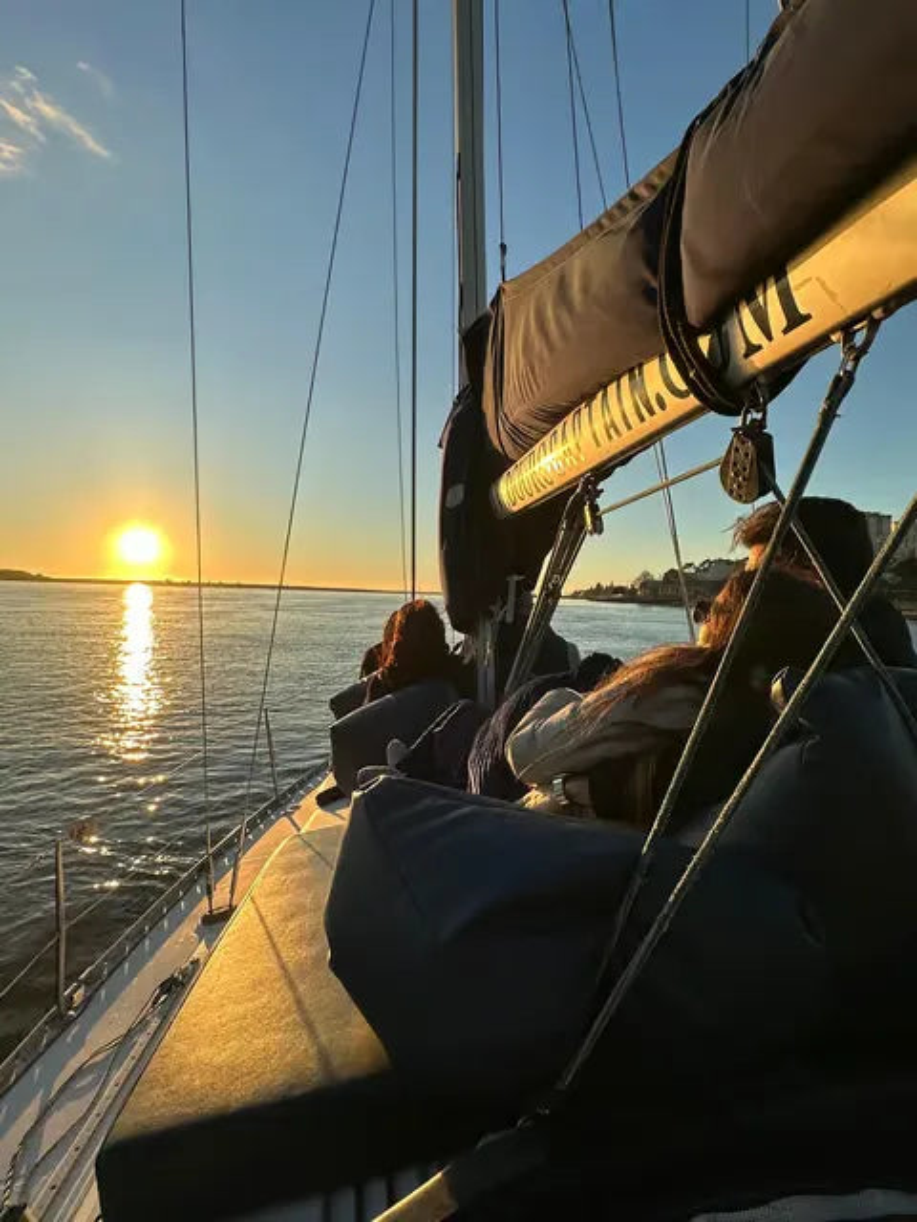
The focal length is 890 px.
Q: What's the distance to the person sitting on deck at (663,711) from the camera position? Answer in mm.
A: Around 1496 mm.
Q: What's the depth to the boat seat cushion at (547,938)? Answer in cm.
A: Depth: 123.6 cm.
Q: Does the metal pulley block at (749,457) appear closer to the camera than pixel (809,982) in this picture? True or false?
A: false
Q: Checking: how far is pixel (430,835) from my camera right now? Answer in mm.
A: Pixel (430,835) sits about 1362 mm away.
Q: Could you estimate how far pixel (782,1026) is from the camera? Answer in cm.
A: Approximately 122.3 cm.
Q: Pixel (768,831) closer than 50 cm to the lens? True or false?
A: false
